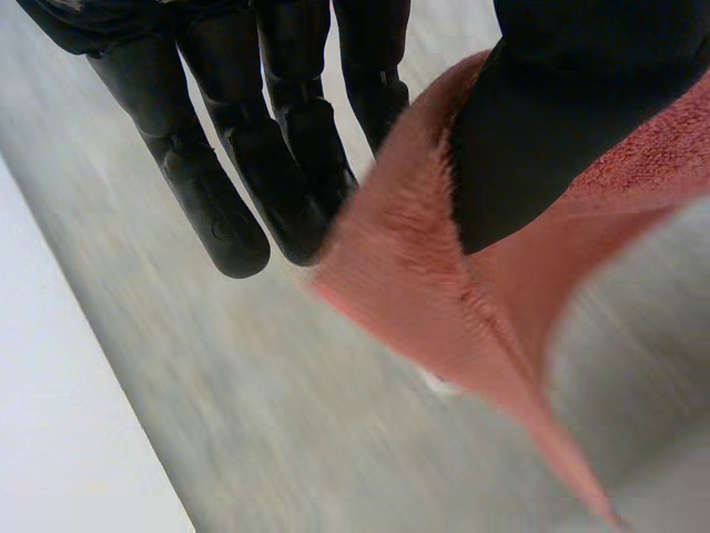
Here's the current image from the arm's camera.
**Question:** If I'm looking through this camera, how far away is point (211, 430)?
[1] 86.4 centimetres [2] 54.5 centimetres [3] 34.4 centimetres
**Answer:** [2]

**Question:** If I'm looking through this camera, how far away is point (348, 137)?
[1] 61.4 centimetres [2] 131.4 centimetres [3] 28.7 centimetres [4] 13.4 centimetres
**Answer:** [1]

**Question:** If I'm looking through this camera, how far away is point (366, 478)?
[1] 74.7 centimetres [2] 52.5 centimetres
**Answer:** [2]

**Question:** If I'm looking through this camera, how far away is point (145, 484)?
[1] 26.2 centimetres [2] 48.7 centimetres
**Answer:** [2]

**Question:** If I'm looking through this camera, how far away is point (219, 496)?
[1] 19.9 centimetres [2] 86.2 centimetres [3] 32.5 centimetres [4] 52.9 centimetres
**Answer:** [4]

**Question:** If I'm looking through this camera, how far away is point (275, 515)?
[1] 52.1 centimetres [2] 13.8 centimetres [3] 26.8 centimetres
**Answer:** [1]

